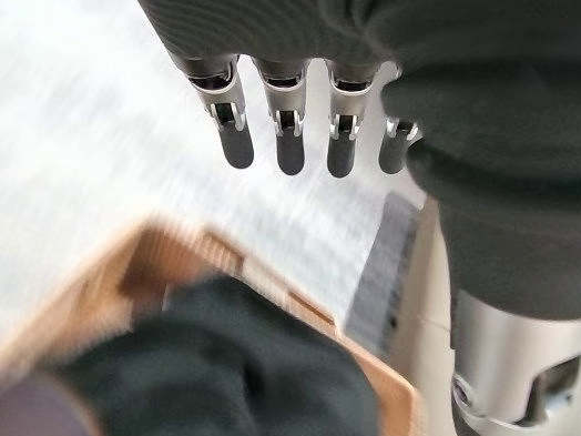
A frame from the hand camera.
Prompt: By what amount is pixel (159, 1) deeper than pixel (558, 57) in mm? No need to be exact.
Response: 32 mm.

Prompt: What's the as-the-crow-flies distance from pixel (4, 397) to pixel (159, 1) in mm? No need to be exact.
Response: 228 mm.

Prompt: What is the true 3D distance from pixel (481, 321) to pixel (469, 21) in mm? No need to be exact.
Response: 49 mm.

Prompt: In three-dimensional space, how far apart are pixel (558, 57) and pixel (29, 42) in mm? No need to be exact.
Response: 903 mm.

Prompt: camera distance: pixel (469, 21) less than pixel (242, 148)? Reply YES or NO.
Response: YES.

